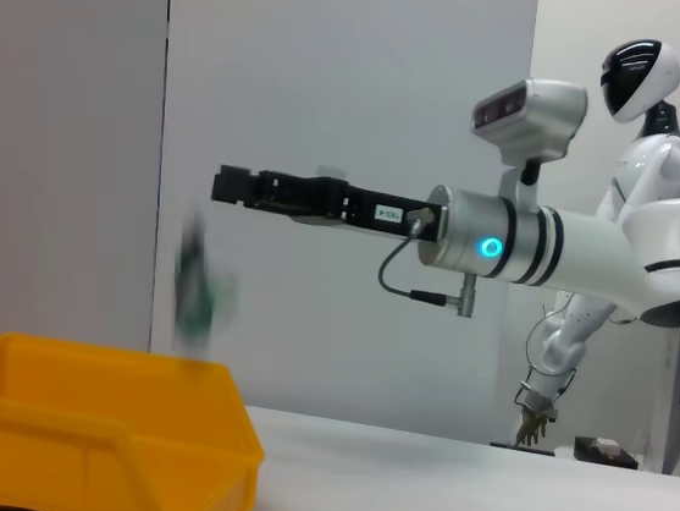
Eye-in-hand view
> Is the surface at (136, 424) nearer the camera than the surface at (134, 328), or is it the reverse?
surface at (136, 424)
> Is the surface at (289, 253) farther from the camera than the surface at (552, 176)? Answer yes or no.
no
> Find how much deeper the surface at (576, 27) is than the surface at (287, 413) in this image. In centimeters, please.
169.2
> i need the depth for the surface at (648, 434)
In centimeters, please.
219.0
> Measure the surface at (648, 434) to the surface at (576, 27), straight line. In centimeters, please.
131.7
> Judging from the image, how far is the surface at (289, 253) from the surface at (287, 413) (centimeters)?
17.8
